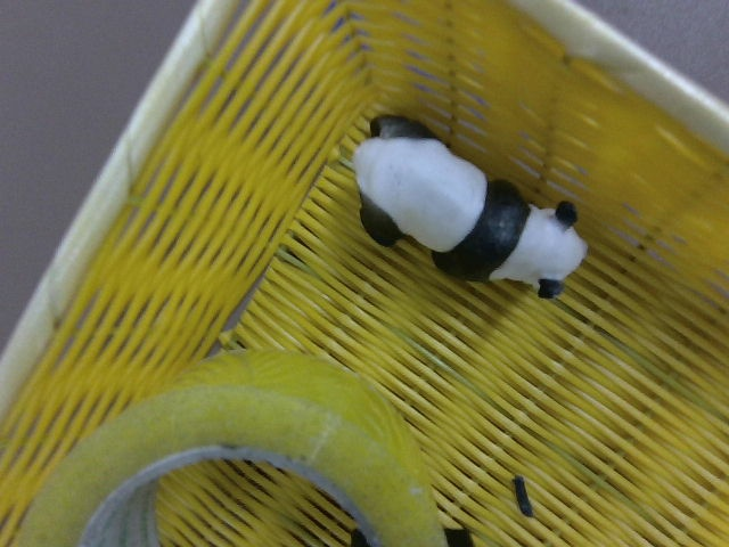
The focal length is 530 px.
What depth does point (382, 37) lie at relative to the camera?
17.3cm

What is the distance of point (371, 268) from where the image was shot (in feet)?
0.672

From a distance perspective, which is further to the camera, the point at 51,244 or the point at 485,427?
the point at 51,244

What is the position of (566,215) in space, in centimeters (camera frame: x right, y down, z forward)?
(6.2, -1.7, 16.1)

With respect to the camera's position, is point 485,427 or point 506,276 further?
point 485,427

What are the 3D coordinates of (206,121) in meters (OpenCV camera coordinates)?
(-0.048, -0.046, 0.160)

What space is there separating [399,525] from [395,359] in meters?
0.091

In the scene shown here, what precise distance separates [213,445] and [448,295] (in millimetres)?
111

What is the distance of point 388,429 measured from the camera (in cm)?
13.4

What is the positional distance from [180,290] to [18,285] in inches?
3.87

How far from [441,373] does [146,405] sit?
4.61 inches

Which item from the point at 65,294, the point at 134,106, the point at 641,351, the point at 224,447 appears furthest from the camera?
the point at 134,106

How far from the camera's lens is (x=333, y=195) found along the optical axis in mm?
205

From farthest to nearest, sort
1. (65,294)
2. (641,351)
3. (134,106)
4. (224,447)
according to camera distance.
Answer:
1. (134,106)
2. (641,351)
3. (65,294)
4. (224,447)

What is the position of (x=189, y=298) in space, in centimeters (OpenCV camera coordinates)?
(-6.4, 1.0, 19.2)

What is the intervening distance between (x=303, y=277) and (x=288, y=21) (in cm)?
9.2

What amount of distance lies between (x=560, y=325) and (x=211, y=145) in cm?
13.9

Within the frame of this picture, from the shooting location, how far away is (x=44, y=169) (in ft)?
0.746

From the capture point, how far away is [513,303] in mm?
199

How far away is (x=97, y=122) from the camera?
22.3 cm

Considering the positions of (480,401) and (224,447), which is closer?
(224,447)

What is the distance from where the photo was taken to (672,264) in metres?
0.183

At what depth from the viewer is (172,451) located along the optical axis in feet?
0.386
